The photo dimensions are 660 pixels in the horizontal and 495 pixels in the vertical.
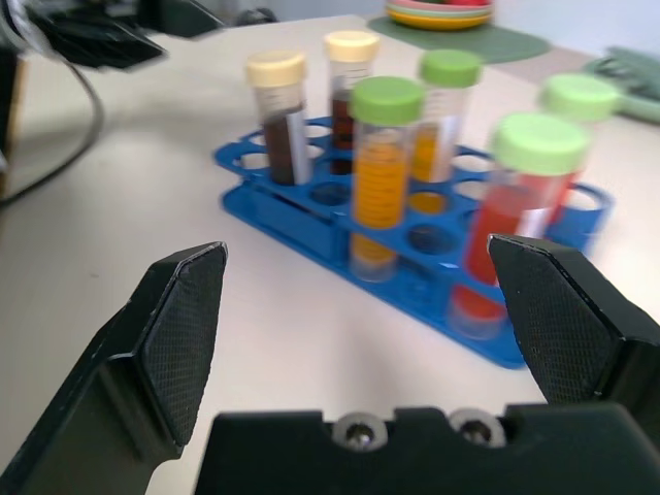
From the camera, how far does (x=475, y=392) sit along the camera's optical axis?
201 mm

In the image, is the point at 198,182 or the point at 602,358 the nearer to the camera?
the point at 602,358

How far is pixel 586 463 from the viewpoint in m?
0.04

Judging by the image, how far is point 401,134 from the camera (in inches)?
7.50

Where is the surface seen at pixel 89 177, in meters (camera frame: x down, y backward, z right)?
(-0.059, -0.347, -0.204)

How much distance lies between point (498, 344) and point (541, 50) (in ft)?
2.03

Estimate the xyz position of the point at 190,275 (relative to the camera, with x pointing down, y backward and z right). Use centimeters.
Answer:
(0.6, -8.0, -2.7)

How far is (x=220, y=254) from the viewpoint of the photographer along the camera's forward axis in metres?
0.10

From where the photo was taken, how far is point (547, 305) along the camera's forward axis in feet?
0.26

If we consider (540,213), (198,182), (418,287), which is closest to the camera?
(540,213)

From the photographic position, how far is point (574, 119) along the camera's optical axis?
0.20 meters

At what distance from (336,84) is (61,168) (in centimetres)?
25.9

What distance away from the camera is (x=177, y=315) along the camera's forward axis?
73mm

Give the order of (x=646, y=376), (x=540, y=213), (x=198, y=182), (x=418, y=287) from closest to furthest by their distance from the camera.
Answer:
1. (x=646, y=376)
2. (x=540, y=213)
3. (x=418, y=287)
4. (x=198, y=182)

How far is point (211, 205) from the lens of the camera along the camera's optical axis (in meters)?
0.32

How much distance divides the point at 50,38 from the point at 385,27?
24.27 inches

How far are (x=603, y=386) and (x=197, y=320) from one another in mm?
73

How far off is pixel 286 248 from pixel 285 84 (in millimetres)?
107

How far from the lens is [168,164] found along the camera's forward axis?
36.4 cm

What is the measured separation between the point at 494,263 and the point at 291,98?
0.550 feet

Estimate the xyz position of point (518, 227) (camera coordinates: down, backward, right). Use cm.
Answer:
(-0.8, -17.6, 8.2)

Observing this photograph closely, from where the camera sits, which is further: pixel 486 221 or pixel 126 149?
pixel 126 149

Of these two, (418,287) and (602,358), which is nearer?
(602,358)
